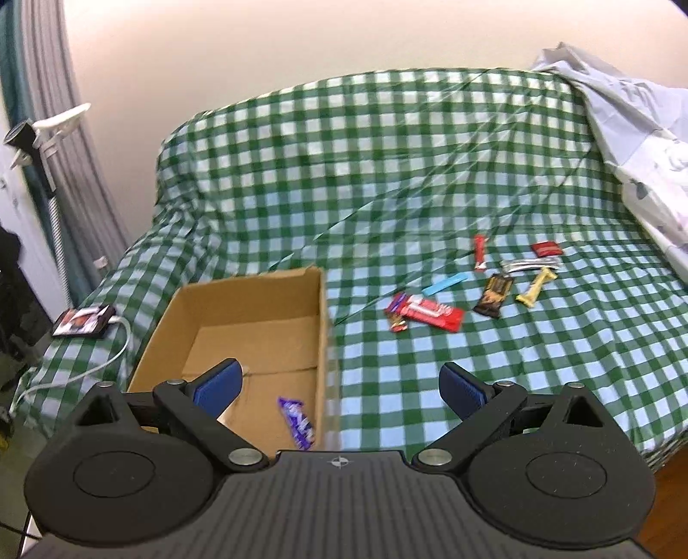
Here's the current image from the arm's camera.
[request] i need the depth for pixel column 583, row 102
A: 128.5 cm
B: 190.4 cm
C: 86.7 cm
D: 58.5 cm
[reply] D
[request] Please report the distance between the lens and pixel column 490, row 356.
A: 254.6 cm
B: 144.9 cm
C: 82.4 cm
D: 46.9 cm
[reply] D
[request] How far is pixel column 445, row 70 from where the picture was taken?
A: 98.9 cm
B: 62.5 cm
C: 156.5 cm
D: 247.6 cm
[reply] B
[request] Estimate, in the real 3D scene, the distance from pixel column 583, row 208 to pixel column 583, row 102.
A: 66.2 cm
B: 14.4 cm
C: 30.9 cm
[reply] C
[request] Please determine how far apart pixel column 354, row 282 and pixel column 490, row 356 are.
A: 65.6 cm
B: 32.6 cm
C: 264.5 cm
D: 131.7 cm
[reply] B
